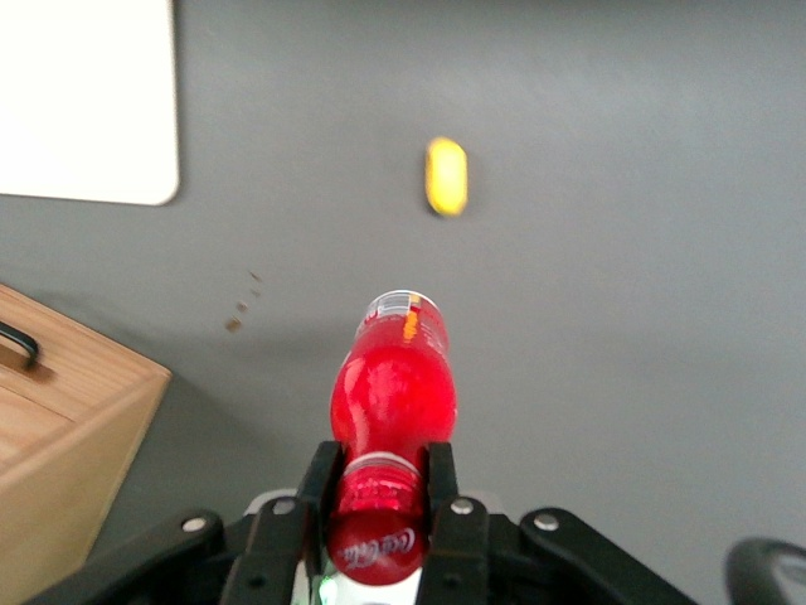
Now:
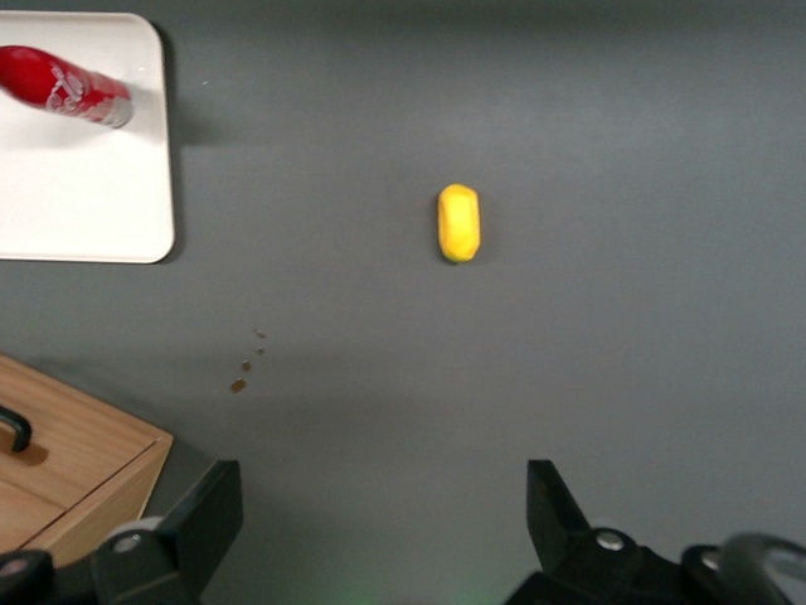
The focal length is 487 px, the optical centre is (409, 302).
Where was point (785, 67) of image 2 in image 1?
[755, 46]
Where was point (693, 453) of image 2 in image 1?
[652, 404]
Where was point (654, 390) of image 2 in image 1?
[620, 344]
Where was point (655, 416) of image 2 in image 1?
[620, 369]
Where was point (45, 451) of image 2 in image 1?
[54, 373]
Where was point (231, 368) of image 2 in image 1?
[227, 308]
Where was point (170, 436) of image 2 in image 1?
[168, 371]
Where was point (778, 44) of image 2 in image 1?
[750, 24]
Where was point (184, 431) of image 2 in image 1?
[181, 367]
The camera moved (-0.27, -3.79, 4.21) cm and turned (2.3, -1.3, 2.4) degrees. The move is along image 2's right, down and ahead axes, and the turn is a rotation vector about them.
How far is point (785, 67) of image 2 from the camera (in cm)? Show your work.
Match in image 1: (755, 46)
Lens distortion: small
Corrected for the turn = (755, 46) rotated by (-2.3, 1.3, -2.4) degrees = (754, 52)
Disparity in x = 754 - 785 = -31 px
Pixels from centre = 754 - 409 = 345 px
Depth = (focal length * move right - pixels from centre * move ahead) / disparity = (487 * (-0.27) - 345 * 4.21) / (-31) = (-131.49 - 1452.45) / (-31) = -1583.94 / (-31) = 51.1 cm
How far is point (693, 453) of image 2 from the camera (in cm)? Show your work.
Match in image 1: (652, 404)
Lens distortion: small
Corrected for the turn = (652, 404) rotated by (-2.3, 1.3, -2.4) degrees = (673, 415)
Disparity in y = 415 - 453 = -38 px
Pixels from centre = 415 - 302 = 113 px
Depth = (focal length * move down - pixels from centre * move ahead) / disparity = (487 * (-3.79) - 113 * 4.21) / (-38) = (-1845.73 - 475.73) / (-38) = -2321.46 / (-38) = 61.1 cm
